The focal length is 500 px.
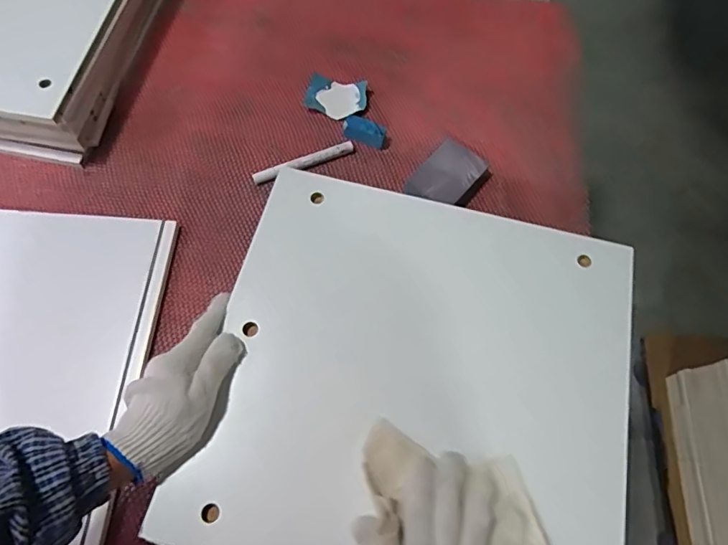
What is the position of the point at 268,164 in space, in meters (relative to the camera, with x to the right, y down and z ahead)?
(-0.135, -0.153, 0.702)

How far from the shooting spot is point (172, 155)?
2.297 ft

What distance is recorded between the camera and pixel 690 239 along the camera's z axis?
5.288 ft

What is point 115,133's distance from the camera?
72.8 centimetres

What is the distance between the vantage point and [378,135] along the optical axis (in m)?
0.70

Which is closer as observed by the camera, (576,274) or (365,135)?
(576,274)

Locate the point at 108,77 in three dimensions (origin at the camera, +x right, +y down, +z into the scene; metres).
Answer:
(-0.369, -0.282, 0.716)

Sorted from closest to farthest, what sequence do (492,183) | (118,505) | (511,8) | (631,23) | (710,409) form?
(118,505), (492,183), (511,8), (710,409), (631,23)

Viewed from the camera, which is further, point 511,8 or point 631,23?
point 631,23

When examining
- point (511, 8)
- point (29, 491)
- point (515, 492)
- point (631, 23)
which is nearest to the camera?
point (29, 491)

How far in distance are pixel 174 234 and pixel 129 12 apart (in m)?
0.37

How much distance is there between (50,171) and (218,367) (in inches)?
17.50

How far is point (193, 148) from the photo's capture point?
0.71 metres

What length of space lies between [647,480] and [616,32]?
136.1cm

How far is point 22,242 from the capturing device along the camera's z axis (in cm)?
67.0

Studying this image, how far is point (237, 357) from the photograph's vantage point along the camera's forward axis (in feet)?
1.49

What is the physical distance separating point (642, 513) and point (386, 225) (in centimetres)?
106.5

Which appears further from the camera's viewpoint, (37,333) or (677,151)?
(677,151)

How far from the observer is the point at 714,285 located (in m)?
1.54

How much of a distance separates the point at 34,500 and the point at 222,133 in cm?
52.5

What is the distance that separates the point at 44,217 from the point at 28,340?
0.725 feet

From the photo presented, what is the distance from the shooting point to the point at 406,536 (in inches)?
15.30

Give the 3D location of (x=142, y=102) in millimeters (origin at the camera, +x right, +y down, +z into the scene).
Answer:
(-331, -255, 743)
